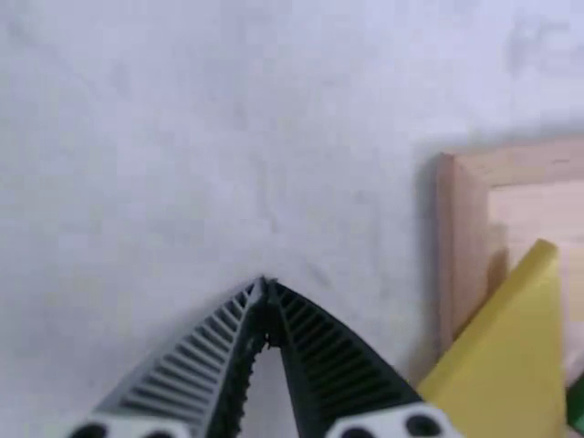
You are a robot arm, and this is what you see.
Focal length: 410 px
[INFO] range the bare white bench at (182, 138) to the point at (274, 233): 3 centimeters.
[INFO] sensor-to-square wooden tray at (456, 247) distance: 11 centimeters.
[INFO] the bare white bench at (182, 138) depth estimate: 10 centimeters.
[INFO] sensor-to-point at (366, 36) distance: 9 centimeters.
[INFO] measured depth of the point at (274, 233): 10 centimeters.
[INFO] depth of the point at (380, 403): 8 centimeters.
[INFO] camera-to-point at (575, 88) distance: 10 centimeters.
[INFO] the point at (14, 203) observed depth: 10 centimeters.
